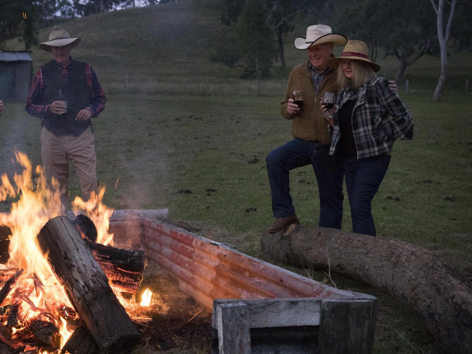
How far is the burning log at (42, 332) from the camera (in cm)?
358.0
